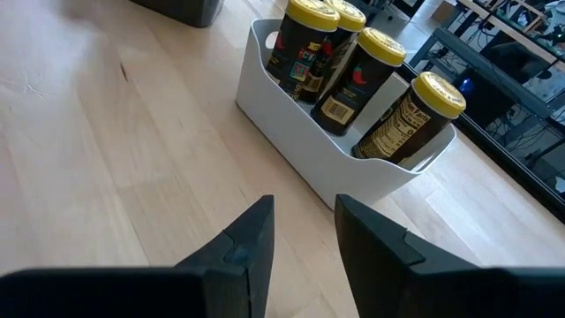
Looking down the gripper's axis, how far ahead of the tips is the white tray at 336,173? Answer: Depth-wise, along the approach, the white tray at 336,173 lies in front of the fingers by 12.2 cm.
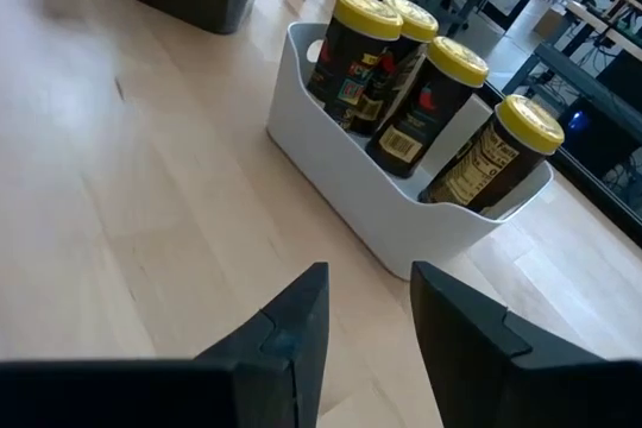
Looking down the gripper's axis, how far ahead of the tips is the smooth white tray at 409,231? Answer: Depth-wise, along the approach, the smooth white tray at 409,231 lies in front of the fingers by 12.6 cm.
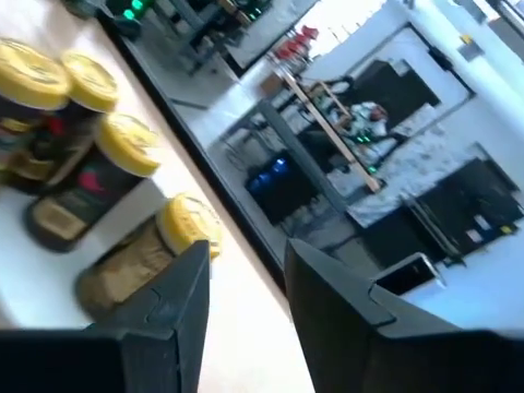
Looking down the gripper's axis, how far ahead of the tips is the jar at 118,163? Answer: Depth-wise, along the approach, the jar at 118,163 lies in front of the fingers by 11.7 cm.
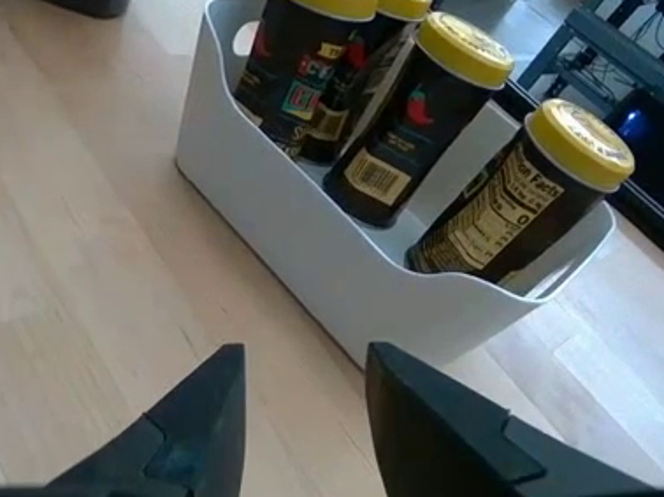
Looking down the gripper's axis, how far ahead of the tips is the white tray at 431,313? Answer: Depth-wise, along the approach, the white tray at 431,313 lies in front of the fingers by 10.5 cm.
